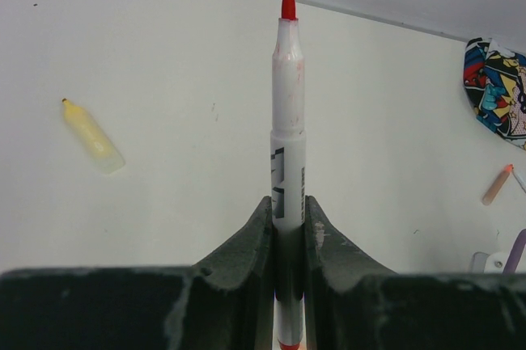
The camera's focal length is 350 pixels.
Rebuilding this photo as paper cutout layers, should the whitish-barrelled pen seen at <289, 125> be placed behind the yellow pen seen at <91, 135>? no
Tallying items from right to left across the image, does the yellow pen seen at <91, 135> get tallied before the whitish-barrelled pen seen at <289, 125>? no
Would you be wrong to say the yellow pen seen at <91, 135> is in neither the centre nor the right of the picture? no
